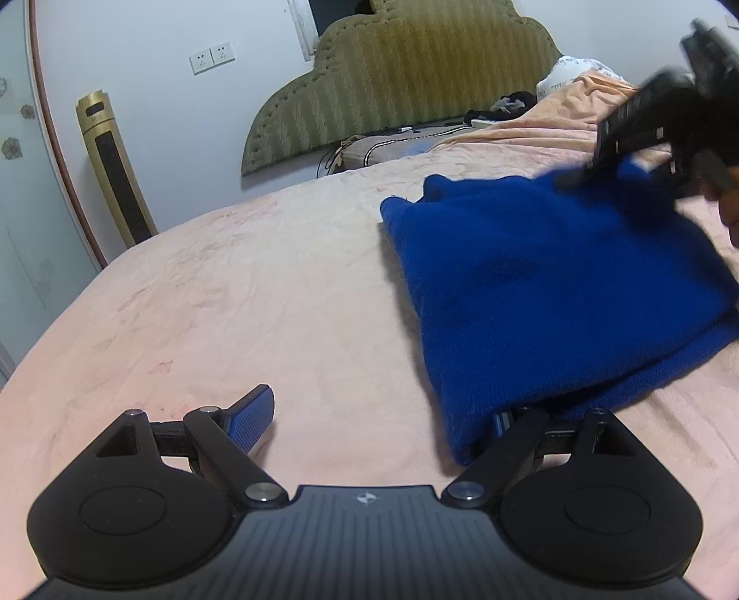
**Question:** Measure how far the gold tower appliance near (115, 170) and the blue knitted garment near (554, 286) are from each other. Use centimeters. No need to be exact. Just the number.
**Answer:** 130

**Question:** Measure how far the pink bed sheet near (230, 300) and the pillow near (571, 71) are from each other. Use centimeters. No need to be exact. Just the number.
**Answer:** 92

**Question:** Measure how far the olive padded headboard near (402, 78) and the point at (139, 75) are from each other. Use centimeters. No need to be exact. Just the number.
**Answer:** 112

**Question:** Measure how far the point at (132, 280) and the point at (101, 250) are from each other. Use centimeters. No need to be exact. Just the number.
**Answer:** 116

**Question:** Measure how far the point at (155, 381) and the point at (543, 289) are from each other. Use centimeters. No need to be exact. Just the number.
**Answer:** 26

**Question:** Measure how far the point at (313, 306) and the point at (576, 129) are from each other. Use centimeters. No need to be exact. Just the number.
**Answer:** 61

